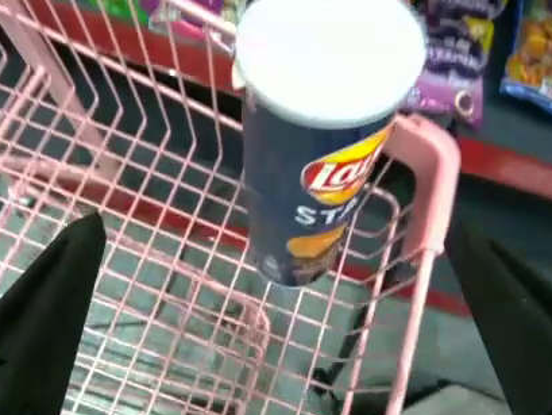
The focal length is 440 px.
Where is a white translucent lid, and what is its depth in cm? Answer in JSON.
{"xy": [331, 53], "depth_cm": 16.0}
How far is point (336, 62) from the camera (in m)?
0.159
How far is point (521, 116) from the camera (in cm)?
53.7
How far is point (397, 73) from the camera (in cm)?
15.8
